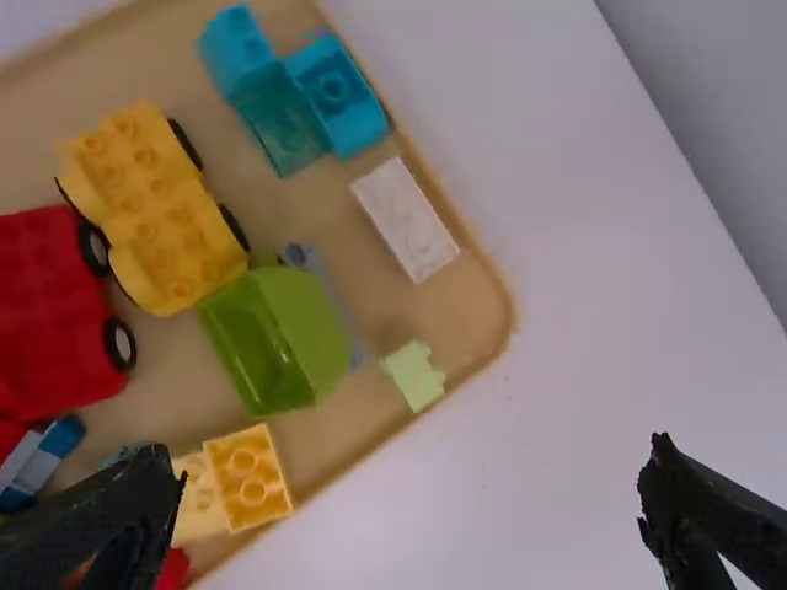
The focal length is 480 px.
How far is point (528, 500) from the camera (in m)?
0.293
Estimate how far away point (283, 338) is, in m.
0.211
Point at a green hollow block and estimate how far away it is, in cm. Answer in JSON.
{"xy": [276, 339], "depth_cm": 21.4}
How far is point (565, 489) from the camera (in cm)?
29.7
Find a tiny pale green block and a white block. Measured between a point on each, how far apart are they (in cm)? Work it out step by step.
Tiny pale green block: at (416, 375), depth ≈ 24.9 cm
White block: at (406, 219), depth ≈ 26.9 cm
Gap across the image ≈ 8.4 cm
Depth gap = 26.9 - 24.9 = 2.0 cm
Distance = sqrt(gap across the image^2 + depth gap^2) = sqrt(8.4^2 + 2.0^2) = 8.6 cm
